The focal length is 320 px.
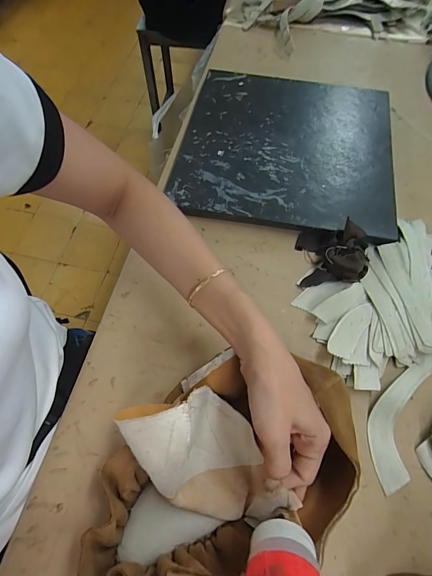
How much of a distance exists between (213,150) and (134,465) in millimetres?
408

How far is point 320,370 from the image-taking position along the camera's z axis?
0.290m

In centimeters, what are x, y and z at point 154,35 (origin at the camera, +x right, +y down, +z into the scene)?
(-20.0, -82.7, 103.8)

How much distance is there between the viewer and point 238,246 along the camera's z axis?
42.0 cm

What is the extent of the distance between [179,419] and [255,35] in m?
0.748

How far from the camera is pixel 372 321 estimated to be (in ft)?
1.186

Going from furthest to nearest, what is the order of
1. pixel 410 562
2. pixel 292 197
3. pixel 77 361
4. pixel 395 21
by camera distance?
pixel 395 21 > pixel 292 197 > pixel 77 361 > pixel 410 562

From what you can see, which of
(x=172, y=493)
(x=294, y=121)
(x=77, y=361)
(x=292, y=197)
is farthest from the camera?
(x=294, y=121)

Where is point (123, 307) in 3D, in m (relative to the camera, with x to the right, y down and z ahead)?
(-0.111, 0.023, 0.380)

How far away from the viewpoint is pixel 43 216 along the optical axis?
1.375 metres

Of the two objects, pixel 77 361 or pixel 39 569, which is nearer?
pixel 39 569

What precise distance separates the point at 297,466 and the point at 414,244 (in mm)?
305

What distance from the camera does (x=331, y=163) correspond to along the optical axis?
0.453 metres

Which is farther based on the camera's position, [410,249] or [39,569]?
[410,249]

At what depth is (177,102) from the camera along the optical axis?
31.20 inches

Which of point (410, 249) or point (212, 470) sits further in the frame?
point (410, 249)

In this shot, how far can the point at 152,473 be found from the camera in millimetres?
245

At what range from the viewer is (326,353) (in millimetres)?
357

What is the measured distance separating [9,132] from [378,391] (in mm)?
391

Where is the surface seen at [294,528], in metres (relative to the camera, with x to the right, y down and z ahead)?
(0.055, 0.168, 0.221)

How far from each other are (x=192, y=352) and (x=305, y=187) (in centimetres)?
26.9

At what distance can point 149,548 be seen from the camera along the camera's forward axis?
26.7cm

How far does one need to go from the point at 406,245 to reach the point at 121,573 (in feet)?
1.426
